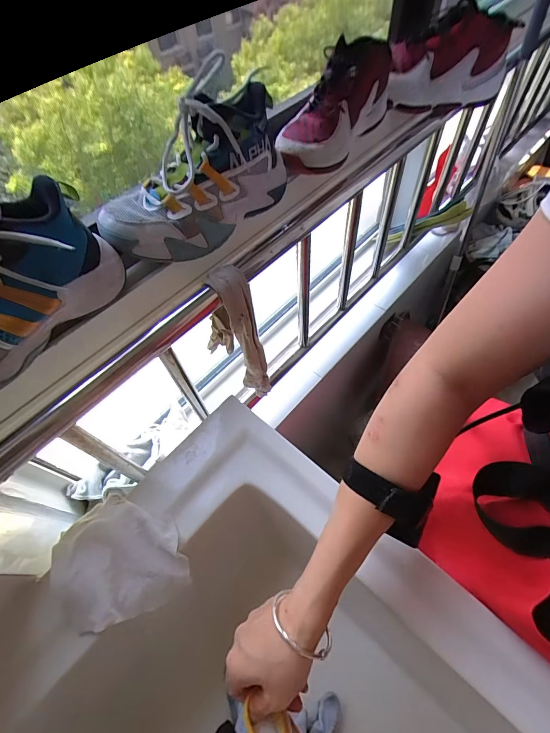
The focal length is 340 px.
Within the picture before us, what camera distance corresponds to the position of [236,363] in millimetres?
750

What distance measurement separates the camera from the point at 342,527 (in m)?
0.27

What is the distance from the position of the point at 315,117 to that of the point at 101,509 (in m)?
0.55

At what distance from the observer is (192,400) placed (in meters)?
0.51

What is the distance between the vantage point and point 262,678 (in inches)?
10.42

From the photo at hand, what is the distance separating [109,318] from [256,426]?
21.8cm

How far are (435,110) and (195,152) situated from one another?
17.86 inches

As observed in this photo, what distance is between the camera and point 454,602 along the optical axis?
0.32m

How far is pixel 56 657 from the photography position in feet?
1.09

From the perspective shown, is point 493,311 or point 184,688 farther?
point 184,688

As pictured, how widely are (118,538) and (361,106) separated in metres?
0.63

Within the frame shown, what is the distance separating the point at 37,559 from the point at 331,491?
45.1 centimetres

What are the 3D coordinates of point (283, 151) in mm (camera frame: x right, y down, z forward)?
(12, -284, 451)

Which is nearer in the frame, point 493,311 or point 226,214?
point 493,311

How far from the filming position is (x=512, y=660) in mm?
297

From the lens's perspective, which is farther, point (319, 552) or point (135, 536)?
point (135, 536)

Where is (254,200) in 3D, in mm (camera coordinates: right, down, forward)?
(-26, -210, 431)

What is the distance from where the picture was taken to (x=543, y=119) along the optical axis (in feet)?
3.79

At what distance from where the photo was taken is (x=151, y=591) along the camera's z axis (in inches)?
13.94

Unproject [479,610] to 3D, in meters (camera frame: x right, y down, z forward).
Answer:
(0.190, 0.226, 0.316)

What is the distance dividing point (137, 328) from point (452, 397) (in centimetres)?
35.7

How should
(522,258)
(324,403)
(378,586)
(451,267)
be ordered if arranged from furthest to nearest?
(324,403) → (451,267) → (378,586) → (522,258)

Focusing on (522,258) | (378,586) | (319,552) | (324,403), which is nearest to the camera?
(522,258)
